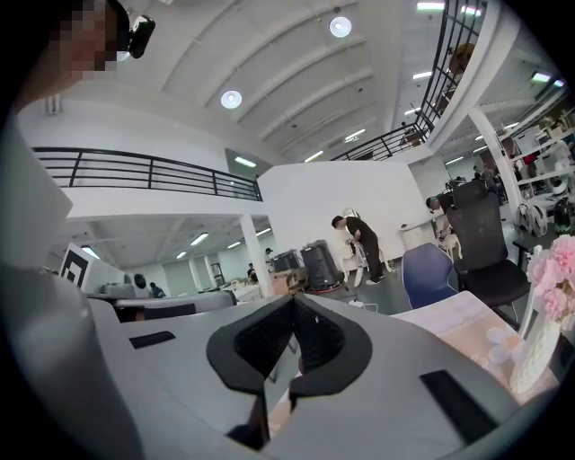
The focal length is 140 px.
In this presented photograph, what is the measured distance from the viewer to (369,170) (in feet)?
8.736

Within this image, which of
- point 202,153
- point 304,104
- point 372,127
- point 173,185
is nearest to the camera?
point 173,185

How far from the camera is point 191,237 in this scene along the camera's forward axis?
360.8 centimetres

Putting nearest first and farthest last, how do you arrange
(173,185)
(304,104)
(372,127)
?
1. (173,185)
2. (304,104)
3. (372,127)

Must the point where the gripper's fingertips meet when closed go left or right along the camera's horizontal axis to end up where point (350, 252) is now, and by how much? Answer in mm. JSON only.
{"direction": "right", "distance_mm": 1223}

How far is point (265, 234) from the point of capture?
235.62 inches

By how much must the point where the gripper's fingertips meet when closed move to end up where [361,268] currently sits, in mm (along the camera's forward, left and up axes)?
(2310, -1355, -707)

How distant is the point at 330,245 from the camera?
3097 millimetres

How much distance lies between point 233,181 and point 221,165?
53.9 cm

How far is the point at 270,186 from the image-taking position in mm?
3870

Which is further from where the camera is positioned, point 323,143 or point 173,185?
point 323,143

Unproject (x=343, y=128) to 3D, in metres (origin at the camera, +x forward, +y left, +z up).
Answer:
(5.720, -2.606, 5.088)

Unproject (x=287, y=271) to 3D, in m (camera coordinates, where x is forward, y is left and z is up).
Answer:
(2.757, 0.089, -0.893)

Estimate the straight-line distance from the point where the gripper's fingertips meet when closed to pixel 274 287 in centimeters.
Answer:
307.9

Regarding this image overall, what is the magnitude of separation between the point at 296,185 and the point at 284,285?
2.480 m

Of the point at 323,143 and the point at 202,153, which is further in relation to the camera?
the point at 323,143

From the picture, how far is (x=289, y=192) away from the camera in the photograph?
358.2cm

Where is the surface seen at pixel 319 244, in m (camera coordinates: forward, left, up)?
(2.658, -0.541, -0.314)

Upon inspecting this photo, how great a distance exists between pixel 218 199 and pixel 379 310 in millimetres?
3417

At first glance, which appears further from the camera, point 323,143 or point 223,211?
point 323,143

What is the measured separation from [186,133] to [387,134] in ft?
19.562

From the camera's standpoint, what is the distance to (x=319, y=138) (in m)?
6.141

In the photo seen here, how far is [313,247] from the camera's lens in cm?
264.5

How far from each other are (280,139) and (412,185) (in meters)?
5.575

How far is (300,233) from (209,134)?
3873mm

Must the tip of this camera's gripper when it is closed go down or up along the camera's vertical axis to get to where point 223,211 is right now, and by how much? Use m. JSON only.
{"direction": "up", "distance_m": 0.429}

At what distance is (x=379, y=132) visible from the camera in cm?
556.2
